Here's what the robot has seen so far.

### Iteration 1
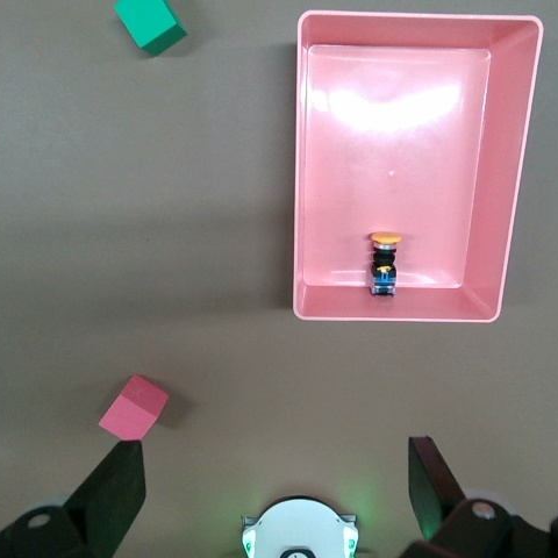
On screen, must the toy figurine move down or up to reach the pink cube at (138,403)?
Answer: down
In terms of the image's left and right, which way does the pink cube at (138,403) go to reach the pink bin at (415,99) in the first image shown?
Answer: right

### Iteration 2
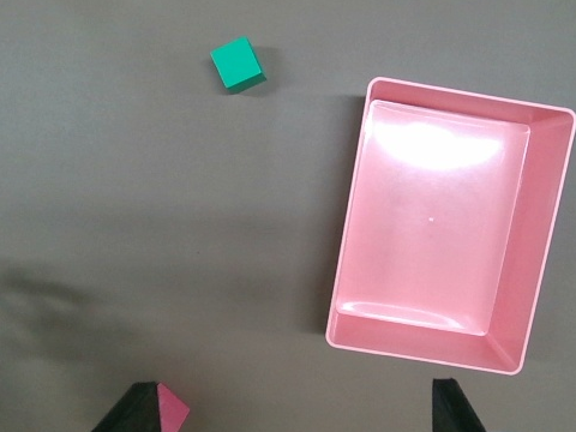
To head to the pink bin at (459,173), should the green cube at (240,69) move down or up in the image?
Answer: down
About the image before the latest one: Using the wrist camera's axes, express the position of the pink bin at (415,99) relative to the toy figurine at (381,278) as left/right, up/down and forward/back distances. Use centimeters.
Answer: 3.5 to the right; 21.7 up; 4.0 back
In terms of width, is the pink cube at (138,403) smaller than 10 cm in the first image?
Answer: yes
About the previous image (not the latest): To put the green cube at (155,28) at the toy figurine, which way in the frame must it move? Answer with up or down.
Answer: down
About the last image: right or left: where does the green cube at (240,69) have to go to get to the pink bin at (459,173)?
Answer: right
